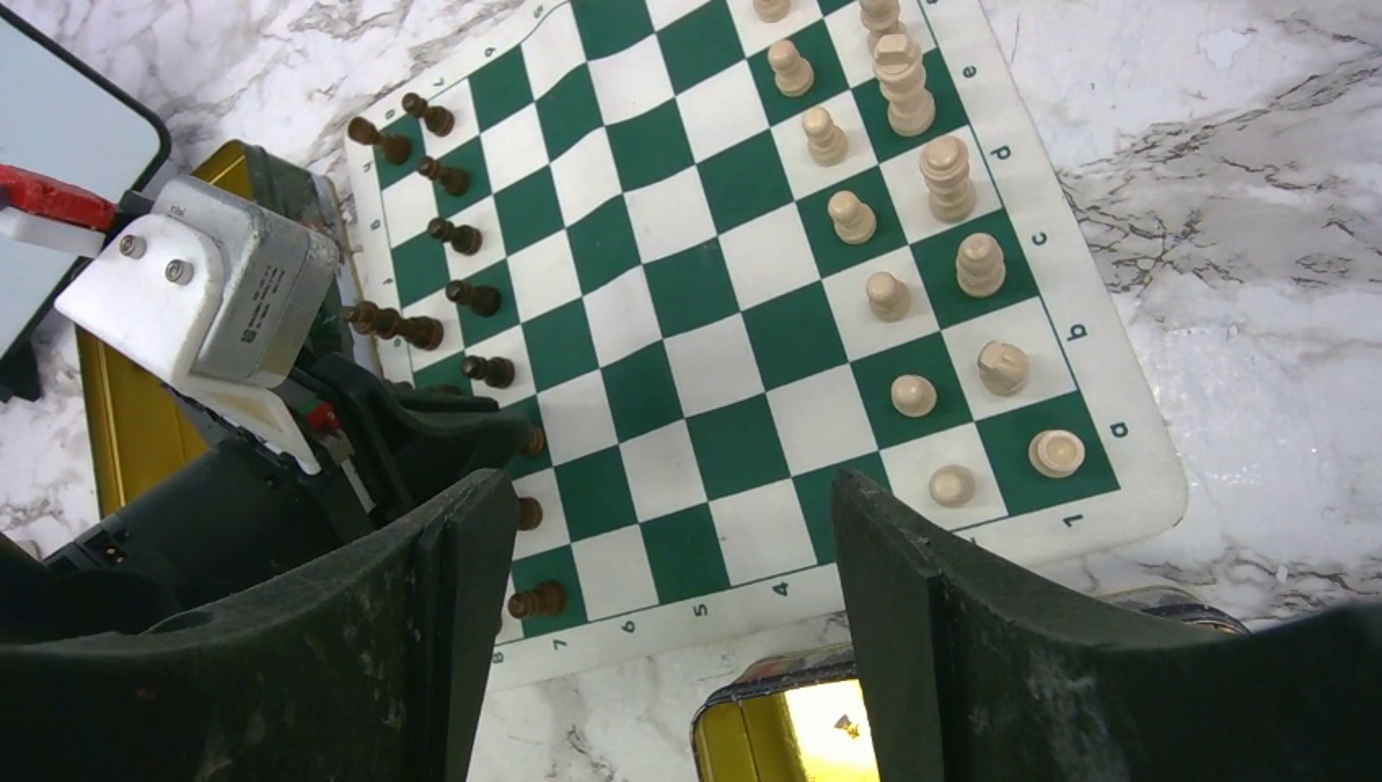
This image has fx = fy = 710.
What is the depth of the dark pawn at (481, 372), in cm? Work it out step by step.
True span: about 2.6 cm
Endpoints: (462, 372), (514, 372)
Span in pixels = 514 - 462 = 52 px
Depth = focal length * true span / span in pixels = 710 * 2.6 / 52 = 35.5 cm
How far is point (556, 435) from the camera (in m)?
0.338
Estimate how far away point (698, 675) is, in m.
0.299
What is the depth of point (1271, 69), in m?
0.240
